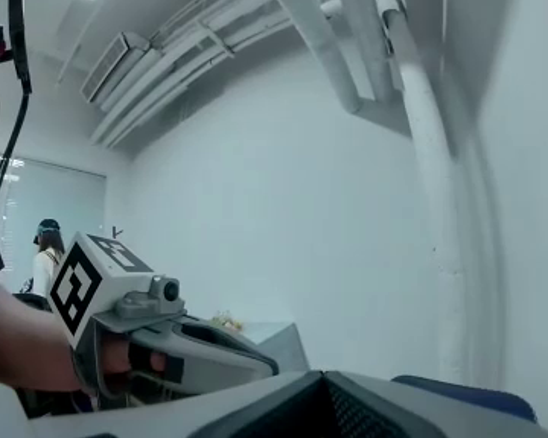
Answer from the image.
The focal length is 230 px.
is pixel 241,186 closer than 2.2 m to the camera
[1] No [2] Yes
2

camera to the chair at pixel 478,399 distance pls
[1] 0.31 m [2] 0.70 m [3] 0.20 m [4] 0.46 m
3

does pixel 448,218 sit closer to the lens than pixel 143,274 does
[1] No [2] Yes
1

between pixel 192,257 and pixel 157,186 which is further from camera
[1] pixel 192,257 [2] pixel 157,186
2

I'm trying to figure out if pixel 223,63 or pixel 360,368 is closer to the camera. Which?
[1] pixel 223,63 [2] pixel 360,368
2

What's the as-the-crow-flies distance from the chair at pixel 478,399 to pixel 241,186?
[1] 1.65 m [2] 3.23 m
1

What distance is there between pixel 157,186 and pixel 192,257?
[1] 0.95 m [2] 0.43 m
1

